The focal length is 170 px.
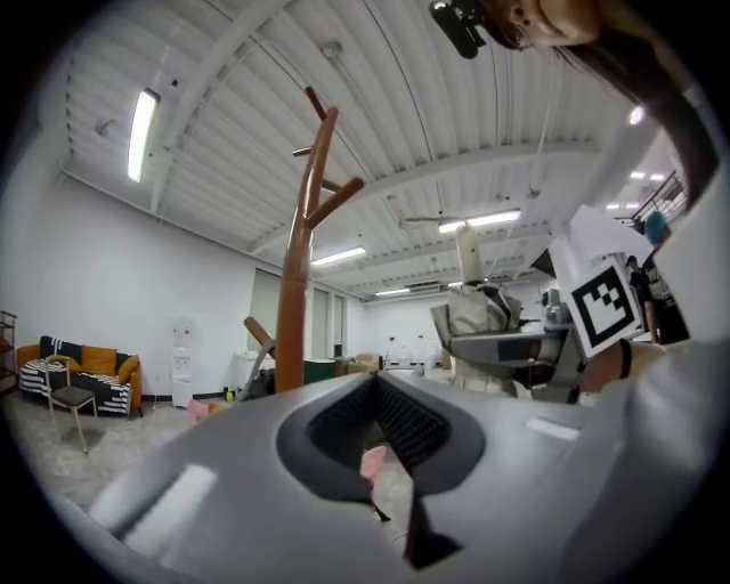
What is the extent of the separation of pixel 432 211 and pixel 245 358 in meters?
3.631

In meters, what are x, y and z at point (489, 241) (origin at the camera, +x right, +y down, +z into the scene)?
(2.220, -0.889, 2.667)

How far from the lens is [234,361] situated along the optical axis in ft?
7.805

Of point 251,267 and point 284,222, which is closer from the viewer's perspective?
point 284,222

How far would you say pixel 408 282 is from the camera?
4.713 metres

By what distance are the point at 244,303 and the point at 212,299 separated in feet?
1.946

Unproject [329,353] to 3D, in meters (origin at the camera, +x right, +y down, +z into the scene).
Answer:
(-1.061, 1.750, 4.549)

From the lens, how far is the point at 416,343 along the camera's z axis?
15.892 feet

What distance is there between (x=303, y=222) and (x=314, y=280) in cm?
433.5

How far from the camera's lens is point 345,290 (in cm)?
502.0

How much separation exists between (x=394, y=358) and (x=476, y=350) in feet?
17.188

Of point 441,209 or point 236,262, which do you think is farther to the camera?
point 236,262

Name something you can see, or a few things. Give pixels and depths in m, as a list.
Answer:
- stand (300, 285): 0.192 m
- umbrella (480, 315): 0.157 m

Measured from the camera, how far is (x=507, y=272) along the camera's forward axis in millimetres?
4035

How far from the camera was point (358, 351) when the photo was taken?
492.8cm

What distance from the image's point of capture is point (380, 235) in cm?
286.5

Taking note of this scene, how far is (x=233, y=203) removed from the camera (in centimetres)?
186.3

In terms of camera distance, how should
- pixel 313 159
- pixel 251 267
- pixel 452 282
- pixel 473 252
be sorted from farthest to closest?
pixel 452 282, pixel 251 267, pixel 313 159, pixel 473 252
